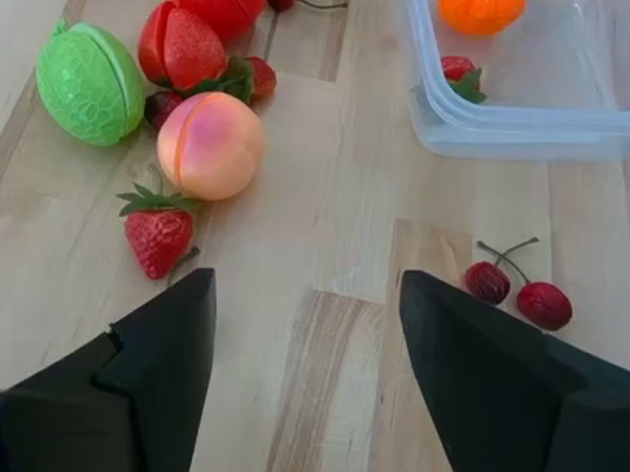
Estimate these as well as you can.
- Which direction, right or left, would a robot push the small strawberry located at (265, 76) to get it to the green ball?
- left
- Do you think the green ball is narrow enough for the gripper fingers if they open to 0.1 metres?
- yes
